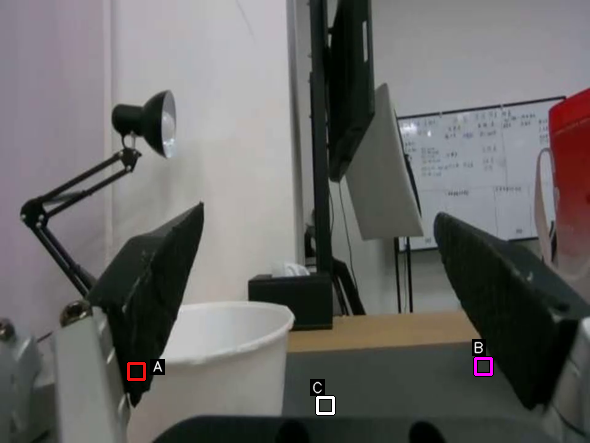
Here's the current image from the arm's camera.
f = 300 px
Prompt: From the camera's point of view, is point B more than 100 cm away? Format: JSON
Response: {"result": false}

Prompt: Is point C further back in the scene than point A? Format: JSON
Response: {"result": true}

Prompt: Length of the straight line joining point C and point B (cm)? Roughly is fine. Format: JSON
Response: {"result_cm": 26}

